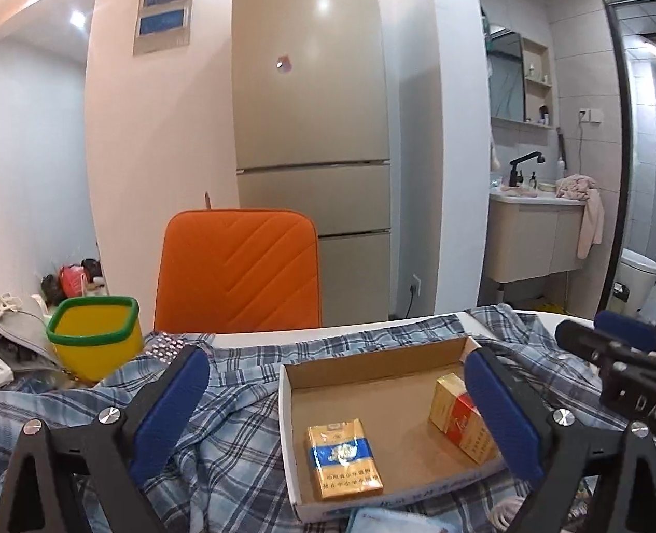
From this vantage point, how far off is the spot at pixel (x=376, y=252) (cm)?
Roughly 114.9 cm from the viewpoint.
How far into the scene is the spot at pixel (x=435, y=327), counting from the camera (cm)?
About 48.9 cm from the camera.
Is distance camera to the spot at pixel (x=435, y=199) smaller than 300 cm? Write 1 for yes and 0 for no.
1
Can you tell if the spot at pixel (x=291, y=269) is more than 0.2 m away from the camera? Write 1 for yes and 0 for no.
1
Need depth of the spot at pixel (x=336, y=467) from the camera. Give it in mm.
Somewhere near 236 mm.
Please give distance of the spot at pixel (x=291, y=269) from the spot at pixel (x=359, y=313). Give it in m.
About 0.743 m apart.
